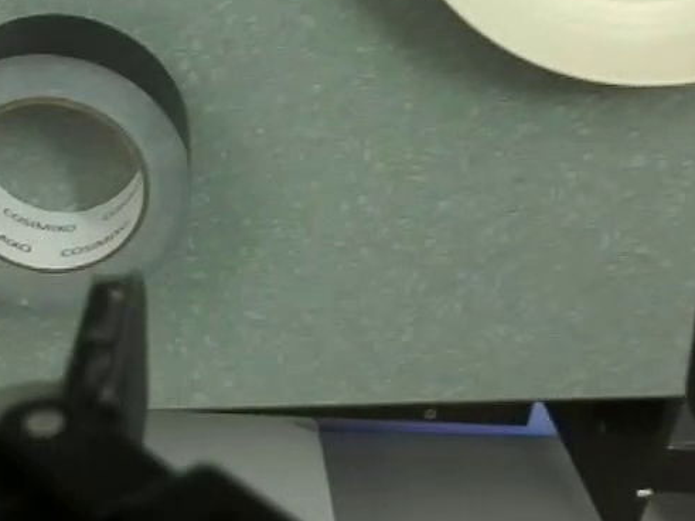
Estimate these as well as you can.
Prompt: What's the camera depth reading for the spot at <634, 296>? I need it in cm.
Response: 54.6 centimetres

Prompt: Estimate the distance between the camera and the spot at <443, 205>. I need it in cm.
Response: 50.3 centimetres

Prompt: Work out how far the spot at <599, 361> is from the camera's viewpoint. I need it in cm.
Response: 56.5 centimetres

Prompt: How far is the spot at <626, 140> from me, looking through this camera? I need it in cm.
Response: 49.9 centimetres

